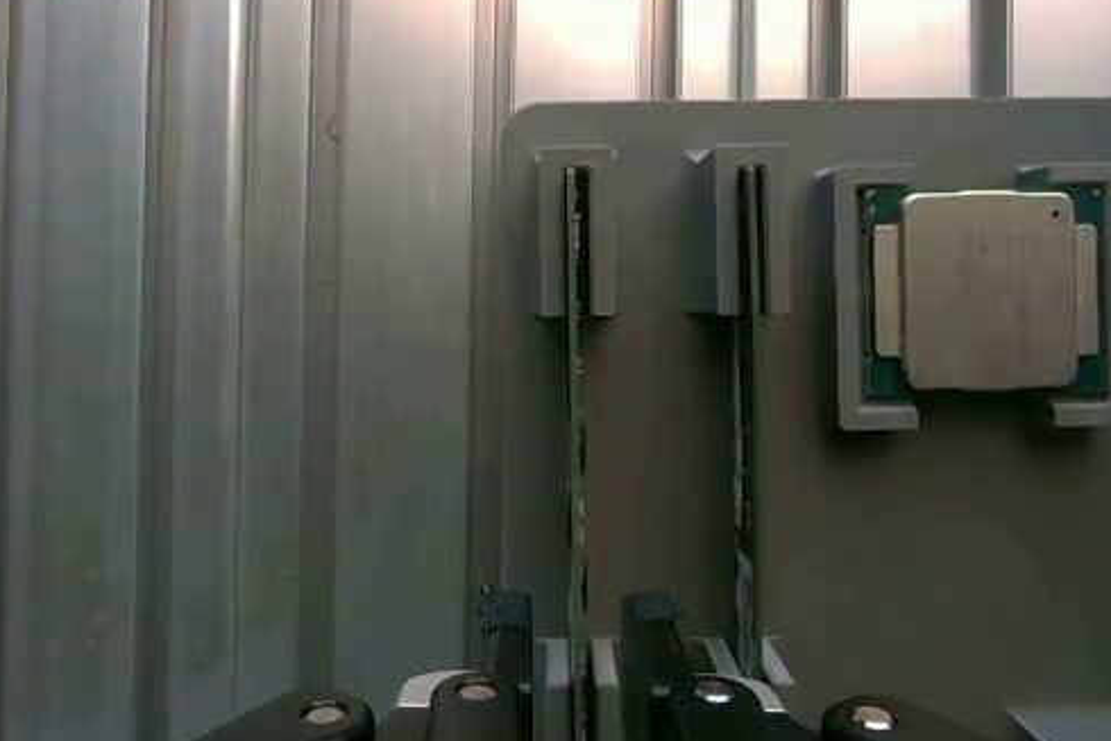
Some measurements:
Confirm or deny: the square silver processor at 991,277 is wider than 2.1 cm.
Yes

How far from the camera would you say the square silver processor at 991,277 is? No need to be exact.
The estimated depth of the square silver processor at 991,277 from the camera is 19 cm.

